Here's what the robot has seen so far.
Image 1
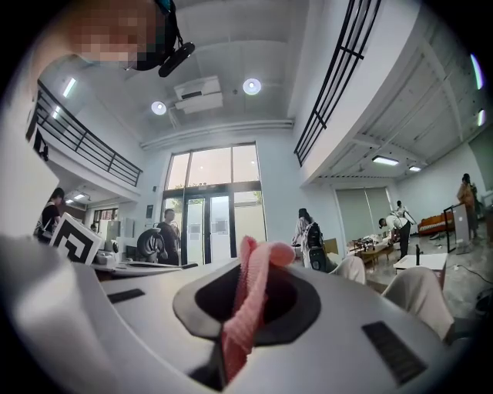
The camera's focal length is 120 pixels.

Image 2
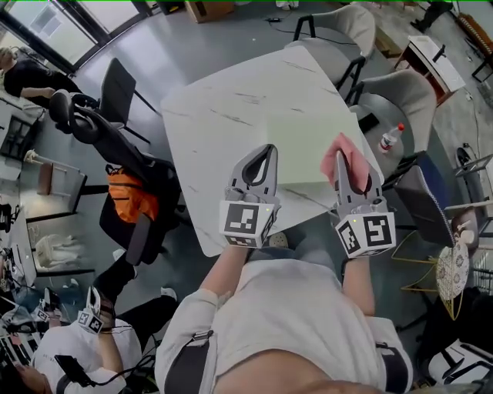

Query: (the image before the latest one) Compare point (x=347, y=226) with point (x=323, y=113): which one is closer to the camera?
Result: point (x=323, y=113)
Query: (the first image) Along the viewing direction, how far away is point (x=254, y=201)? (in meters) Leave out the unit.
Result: 3.61
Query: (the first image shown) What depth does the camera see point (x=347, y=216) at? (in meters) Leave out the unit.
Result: 3.10
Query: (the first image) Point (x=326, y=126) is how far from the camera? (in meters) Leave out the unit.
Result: 1.93
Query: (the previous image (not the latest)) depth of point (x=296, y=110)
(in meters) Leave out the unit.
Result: 3.17
